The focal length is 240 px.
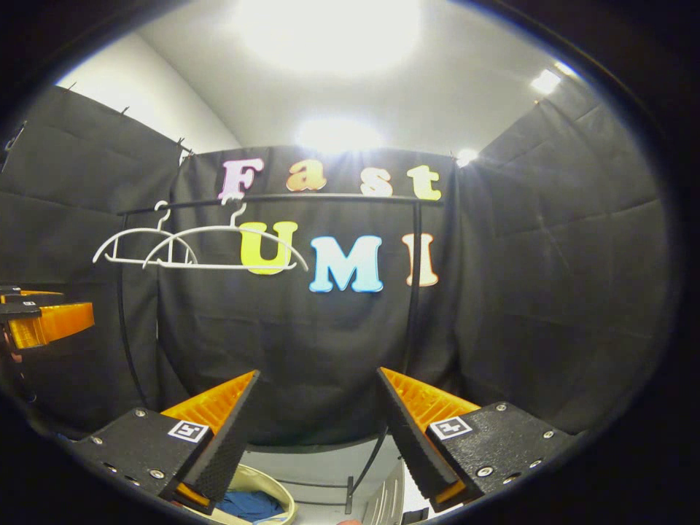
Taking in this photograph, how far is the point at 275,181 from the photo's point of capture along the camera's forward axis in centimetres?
119.1

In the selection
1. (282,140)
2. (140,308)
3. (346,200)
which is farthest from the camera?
(282,140)

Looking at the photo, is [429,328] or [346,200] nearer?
[346,200]

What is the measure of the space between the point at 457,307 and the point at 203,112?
10.688 feet

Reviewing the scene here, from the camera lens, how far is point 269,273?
1.046 metres

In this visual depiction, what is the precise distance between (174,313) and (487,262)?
1.559 metres

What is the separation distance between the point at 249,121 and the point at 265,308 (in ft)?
8.821

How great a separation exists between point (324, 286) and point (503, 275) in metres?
0.803

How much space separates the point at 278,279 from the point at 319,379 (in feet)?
1.853

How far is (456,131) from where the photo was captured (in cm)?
234.7

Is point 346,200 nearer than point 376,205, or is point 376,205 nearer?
point 346,200

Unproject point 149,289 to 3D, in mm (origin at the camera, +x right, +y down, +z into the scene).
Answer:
(-1041, 160, 882)

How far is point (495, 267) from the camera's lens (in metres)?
0.869

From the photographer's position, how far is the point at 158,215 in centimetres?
100.8

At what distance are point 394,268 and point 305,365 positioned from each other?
661mm

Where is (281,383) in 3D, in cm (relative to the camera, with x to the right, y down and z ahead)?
(-30.1, 63.5, 91.5)

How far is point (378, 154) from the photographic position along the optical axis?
4.173 feet

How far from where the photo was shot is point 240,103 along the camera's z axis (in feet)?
6.129

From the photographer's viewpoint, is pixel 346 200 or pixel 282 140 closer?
pixel 346 200

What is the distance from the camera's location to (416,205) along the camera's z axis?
45.7 centimetres

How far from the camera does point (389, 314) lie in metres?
1.057

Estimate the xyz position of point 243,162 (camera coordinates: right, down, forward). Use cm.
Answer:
(-62.5, -69.6, 119.3)

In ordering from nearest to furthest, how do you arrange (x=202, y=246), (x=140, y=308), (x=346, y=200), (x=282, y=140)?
(x=346, y=200), (x=140, y=308), (x=202, y=246), (x=282, y=140)
